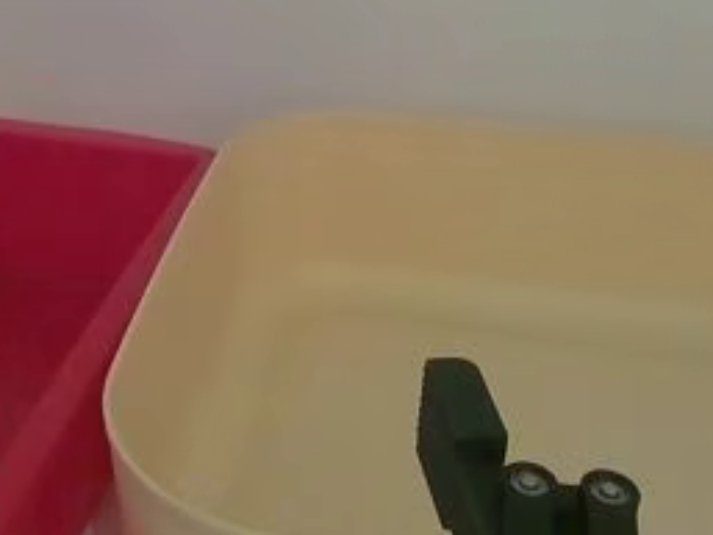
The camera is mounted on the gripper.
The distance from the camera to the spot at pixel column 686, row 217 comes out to 46 cm.
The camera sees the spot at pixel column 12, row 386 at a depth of 40 cm.
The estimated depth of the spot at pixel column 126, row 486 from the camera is 26 cm.
